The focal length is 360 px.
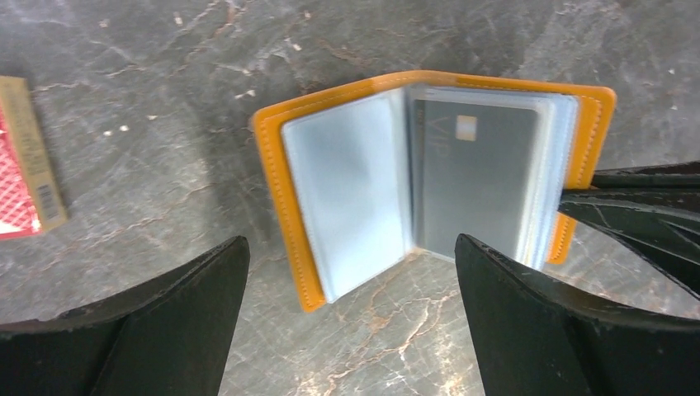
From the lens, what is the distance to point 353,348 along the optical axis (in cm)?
22.3

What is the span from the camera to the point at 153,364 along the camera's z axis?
0.078 meters

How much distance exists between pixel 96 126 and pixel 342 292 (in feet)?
0.457

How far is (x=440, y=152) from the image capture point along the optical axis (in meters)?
0.165

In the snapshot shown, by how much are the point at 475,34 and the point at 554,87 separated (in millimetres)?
73

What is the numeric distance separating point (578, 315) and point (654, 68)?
23.3 centimetres

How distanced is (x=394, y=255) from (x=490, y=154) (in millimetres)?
74

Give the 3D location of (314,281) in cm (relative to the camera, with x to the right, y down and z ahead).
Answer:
(-1.9, 3.9, 16.9)

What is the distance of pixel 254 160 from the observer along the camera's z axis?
18.2 centimetres

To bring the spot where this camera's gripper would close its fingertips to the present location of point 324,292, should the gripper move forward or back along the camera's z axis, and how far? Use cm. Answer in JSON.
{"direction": "forward", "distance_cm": 2.2}

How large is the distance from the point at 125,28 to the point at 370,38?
4.40 inches

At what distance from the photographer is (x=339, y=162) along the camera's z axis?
6.03 inches

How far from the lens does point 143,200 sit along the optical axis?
175 mm

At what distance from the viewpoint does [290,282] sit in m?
0.203

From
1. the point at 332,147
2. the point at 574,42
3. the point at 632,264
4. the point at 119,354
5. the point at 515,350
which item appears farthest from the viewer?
the point at 632,264

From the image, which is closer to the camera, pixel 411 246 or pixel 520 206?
pixel 520 206

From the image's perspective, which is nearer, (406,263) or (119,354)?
(119,354)

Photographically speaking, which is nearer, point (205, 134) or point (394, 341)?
point (205, 134)

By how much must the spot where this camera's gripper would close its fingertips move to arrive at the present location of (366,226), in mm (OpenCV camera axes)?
(7, -5, 24)

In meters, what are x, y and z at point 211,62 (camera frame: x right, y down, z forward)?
(-0.068, -0.064, 0.166)

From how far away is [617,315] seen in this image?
2.68 inches

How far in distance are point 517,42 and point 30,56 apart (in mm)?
234

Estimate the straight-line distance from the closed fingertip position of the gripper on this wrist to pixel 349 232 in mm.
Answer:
19

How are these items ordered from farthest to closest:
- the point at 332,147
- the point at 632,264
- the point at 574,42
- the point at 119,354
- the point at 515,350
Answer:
the point at 632,264
the point at 574,42
the point at 332,147
the point at 515,350
the point at 119,354

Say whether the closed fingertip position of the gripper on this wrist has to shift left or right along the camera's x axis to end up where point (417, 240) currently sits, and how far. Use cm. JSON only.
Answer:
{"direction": "right", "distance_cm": 3.6}

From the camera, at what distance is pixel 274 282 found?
0.657 ft

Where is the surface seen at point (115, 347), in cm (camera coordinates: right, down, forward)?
(-4.5, 2.8, 6.6)
